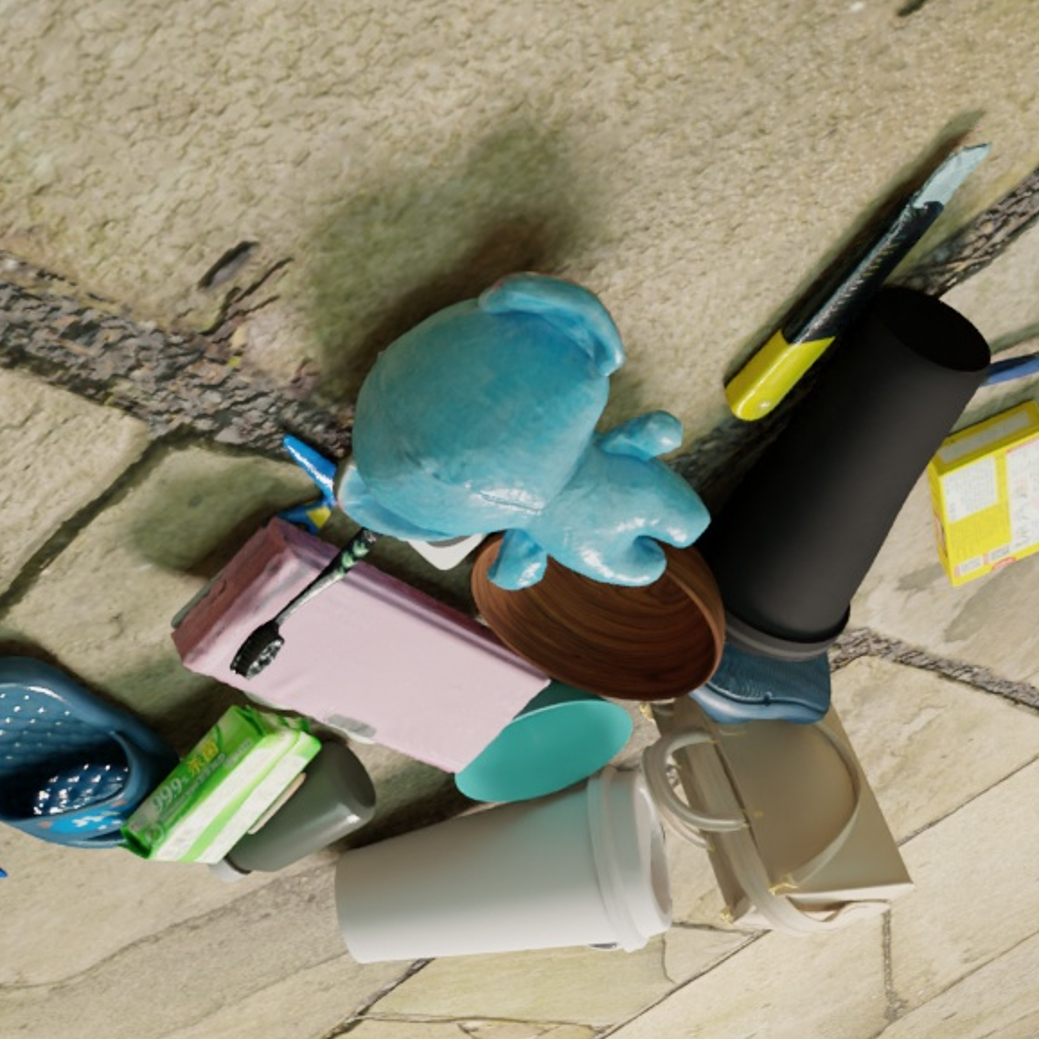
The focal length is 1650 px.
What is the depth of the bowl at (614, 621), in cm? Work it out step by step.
Edge pixels: (476, 611), (725, 624)
Real size across the line of sight ≈ 14.1 cm
Size in the image = √((725 - 476)² + (624 - 611)²) = 249 px
Depth = focal length × real size / size in the image = 1650 × 14.1 / 249 = 93.4 cm
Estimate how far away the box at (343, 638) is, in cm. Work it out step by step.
Edge pixels: (211, 580), (501, 731)
Real size across the line of sight ≈ 18.4 cm
Size in the image = √((501 - 211)² + (731 - 580)²) = 327 px
Depth = focal length × real size / size in the image = 1650 × 18.4 / 327 = 92.8 cm
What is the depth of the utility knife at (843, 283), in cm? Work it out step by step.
Edge pixels: (972, 145), (734, 414)
Real size across the line of sight ≈ 18.5 cm
Size in the image = √((972 - 734)² + (414 - 145)²) = 359 px
Depth = focal length × real size / size in the image = 1650 × 18.5 / 359 = 85.0 cm
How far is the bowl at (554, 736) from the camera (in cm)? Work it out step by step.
Edge pixels: (491, 803), (600, 697)
Real size across the line of sight ≈ 10.1 cm
Size in the image = √((600 - 491)² + (803 - 697)²) = 152 px
Depth = focal length × real size / size in the image = 1650 × 10.1 / 152 = 109.6 cm
